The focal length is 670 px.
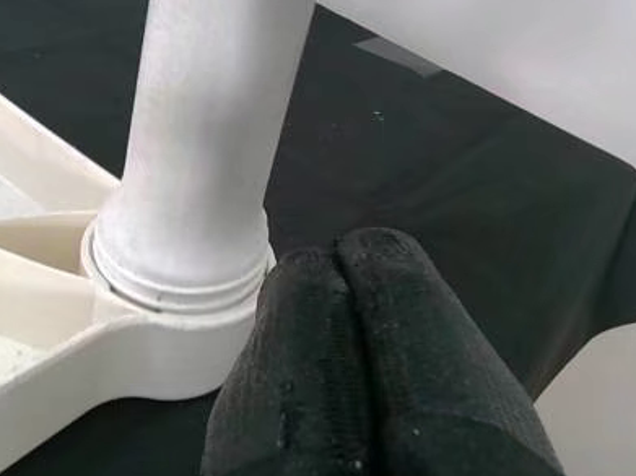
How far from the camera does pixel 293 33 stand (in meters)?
0.156

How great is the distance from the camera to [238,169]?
0.173 m

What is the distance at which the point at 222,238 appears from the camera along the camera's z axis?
184 millimetres

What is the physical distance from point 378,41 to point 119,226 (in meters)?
0.332

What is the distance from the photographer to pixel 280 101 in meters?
0.168

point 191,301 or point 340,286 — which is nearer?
point 340,286

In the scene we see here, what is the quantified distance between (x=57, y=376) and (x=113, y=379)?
21 millimetres

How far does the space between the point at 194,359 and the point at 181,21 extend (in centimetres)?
9.5

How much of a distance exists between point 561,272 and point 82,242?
0.755 feet

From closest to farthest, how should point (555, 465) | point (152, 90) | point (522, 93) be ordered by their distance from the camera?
point (555, 465)
point (152, 90)
point (522, 93)

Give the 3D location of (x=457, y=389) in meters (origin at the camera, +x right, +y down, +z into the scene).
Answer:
(0.013, 0.014, 0.063)

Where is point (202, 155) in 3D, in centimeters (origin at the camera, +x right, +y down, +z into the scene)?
(-2.9, -2.1, 16.6)

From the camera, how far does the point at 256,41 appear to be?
0.151 m

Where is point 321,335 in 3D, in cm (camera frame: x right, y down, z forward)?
(0.0, 1.0, 7.1)

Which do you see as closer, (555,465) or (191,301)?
(555,465)

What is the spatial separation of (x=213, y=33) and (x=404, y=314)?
0.100 metres

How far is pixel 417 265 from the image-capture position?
0.259 ft

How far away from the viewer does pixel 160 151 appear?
16.7cm

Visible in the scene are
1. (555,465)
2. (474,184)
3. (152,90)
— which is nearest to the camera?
(555,465)

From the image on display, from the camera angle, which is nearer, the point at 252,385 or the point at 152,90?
the point at 252,385

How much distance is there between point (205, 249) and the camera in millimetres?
182

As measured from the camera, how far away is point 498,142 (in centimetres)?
40.1

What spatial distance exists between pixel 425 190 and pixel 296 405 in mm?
279
